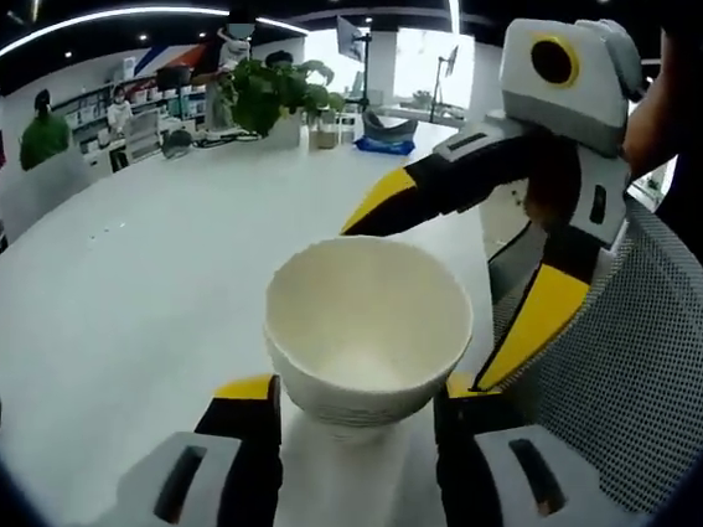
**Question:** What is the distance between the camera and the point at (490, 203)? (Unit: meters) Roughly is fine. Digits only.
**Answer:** 2.51

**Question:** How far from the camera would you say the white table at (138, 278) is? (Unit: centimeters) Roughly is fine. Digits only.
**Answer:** 24

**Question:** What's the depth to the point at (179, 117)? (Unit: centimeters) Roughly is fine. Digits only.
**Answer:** 281

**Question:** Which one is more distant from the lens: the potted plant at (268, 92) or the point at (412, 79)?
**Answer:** point at (412, 79)

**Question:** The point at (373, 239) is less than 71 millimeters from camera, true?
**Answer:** no

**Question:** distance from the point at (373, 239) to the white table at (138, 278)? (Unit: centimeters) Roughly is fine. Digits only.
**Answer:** 30

